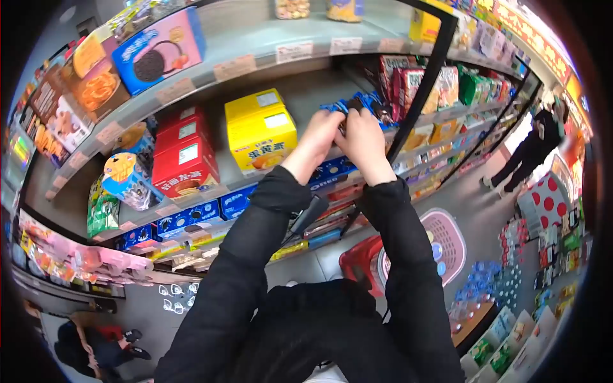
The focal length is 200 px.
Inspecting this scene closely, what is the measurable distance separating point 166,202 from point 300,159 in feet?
1.00

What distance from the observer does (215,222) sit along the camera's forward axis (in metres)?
0.46

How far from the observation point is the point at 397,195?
0.26 m

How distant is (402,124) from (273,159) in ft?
0.91

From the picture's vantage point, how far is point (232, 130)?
30.2 centimetres

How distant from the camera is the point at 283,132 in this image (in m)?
0.29

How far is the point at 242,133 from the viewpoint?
11.71 inches

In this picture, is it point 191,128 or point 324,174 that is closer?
point 191,128

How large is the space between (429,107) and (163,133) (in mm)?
592

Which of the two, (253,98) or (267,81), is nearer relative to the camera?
(253,98)

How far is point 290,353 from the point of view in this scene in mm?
168

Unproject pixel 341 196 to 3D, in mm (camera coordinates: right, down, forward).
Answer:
(140, 32, 643)

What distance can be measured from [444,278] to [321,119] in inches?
33.83

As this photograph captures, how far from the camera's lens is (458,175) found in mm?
1438

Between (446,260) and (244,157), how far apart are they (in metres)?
0.96

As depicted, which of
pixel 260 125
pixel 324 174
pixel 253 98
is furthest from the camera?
pixel 324 174

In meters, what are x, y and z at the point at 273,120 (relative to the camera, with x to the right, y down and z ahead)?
(-0.043, -0.108, 0.304)

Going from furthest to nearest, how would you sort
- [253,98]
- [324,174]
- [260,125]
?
[324,174] → [253,98] → [260,125]

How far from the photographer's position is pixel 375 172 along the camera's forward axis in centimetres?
28.0

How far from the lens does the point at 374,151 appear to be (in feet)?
0.94

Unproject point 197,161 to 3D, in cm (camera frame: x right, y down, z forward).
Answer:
(-16.2, -4.1, 27.8)

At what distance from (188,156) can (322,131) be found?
0.22 meters
